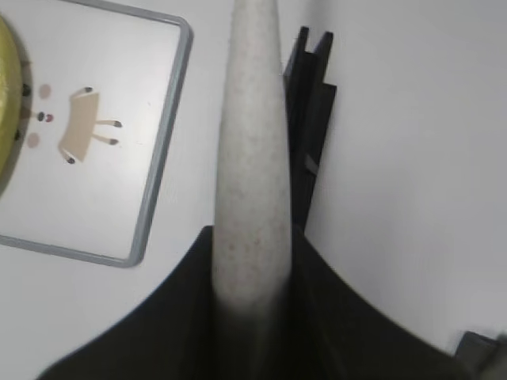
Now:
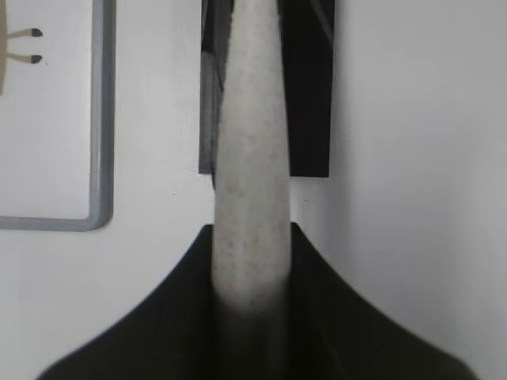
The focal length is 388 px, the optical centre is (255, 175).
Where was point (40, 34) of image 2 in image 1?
[120, 126]
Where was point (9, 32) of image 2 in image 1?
[98, 119]
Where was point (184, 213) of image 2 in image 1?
hidden
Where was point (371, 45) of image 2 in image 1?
[341, 177]
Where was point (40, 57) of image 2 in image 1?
[117, 141]
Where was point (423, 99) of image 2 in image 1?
[368, 218]
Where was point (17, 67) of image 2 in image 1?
[97, 145]
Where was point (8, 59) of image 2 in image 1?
[92, 138]
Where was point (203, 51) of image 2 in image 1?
hidden
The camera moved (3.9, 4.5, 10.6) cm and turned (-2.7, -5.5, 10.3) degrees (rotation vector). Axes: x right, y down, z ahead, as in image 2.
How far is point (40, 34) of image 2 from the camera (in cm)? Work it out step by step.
Same point in image 1: (120, 126)
Lens distortion: small
With the camera's turn undone = (120, 126) rotated by (2.7, 5.5, -10.3) degrees = (152, 130)
Shift in x = 152 - 40 = 112 px
Pixels from centre = 152 - 255 = -103 px
Depth = (focal length * move right - pixels from centre * move ahead) / shift = (388 * 3.9 - (-103) * 10.6) / 112 = (1513.2 - (-1091.8)) / 112 = 2605 / 112 = 23.3 cm
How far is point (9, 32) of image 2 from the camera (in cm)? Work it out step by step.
Same point in image 1: (98, 119)
Lens distortion: small
With the camera's turn undone = (98, 119) rotated by (2.7, 5.5, -10.3) degrees = (130, 128)
Shift in x = 130 - 9 = 121 px
Pixels from centre = 130 - 255 = -125 px
Depth = (focal length * move right - pixels from centre * move ahead) / shift = (388 * 3.9 - (-125) * 10.6) / 121 = (1513.2 - (-1325)) / 121 = 2838.2 / 121 = 23.5 cm
